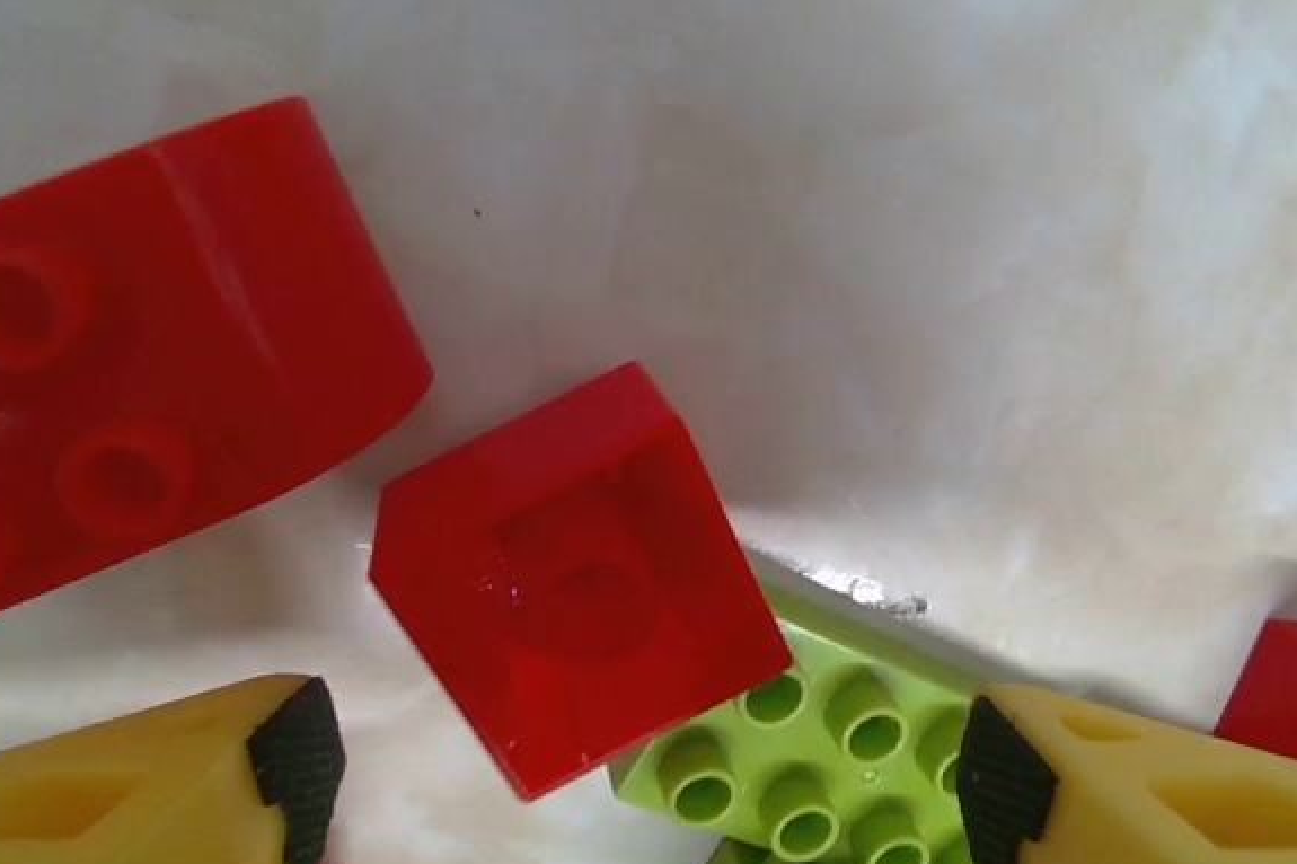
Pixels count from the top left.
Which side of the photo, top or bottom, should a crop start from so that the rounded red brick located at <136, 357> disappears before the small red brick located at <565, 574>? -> Top
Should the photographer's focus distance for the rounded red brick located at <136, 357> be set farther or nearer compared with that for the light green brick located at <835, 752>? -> Nearer
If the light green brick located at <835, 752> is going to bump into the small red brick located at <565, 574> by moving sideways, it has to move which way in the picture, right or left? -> Left
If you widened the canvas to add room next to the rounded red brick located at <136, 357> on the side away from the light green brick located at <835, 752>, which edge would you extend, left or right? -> Left
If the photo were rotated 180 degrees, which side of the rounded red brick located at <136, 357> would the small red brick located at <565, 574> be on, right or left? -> Left
